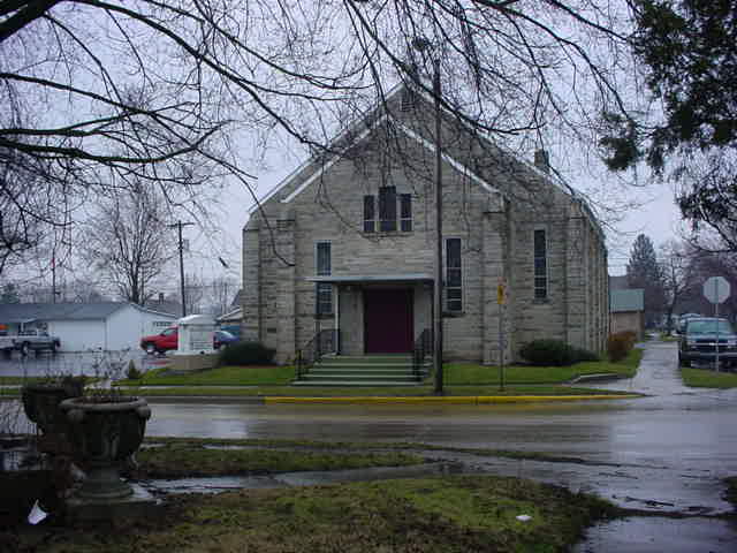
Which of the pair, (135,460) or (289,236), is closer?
(135,460)

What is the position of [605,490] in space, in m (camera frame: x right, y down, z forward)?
(2.71, 2.45, 8.95)

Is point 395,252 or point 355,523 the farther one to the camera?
point 395,252

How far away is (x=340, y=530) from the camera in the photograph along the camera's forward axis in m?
6.41

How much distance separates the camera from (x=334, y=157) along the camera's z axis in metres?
8.11

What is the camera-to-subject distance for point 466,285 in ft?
93.1

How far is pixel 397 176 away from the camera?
89.9ft

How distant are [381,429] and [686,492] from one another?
7102mm

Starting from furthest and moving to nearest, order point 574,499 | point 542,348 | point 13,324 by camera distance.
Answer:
point 13,324, point 542,348, point 574,499

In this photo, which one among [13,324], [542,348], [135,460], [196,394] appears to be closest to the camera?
[135,460]

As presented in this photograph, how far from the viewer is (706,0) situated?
734 centimetres

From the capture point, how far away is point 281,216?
30.2 metres

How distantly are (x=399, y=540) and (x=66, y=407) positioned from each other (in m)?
3.11

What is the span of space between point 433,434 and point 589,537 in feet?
24.0

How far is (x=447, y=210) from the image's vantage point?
28.7m

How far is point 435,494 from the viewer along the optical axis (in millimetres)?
7840

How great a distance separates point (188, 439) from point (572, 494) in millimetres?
7297

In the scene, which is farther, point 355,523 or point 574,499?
point 574,499

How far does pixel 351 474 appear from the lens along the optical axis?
9453mm

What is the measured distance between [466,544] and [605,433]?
8552mm

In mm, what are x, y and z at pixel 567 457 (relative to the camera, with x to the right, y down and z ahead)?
(2882, 2631, 11320)

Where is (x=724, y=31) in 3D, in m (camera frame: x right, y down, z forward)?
(3.34, -2.29, 7.30)

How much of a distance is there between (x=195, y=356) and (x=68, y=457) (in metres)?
21.8
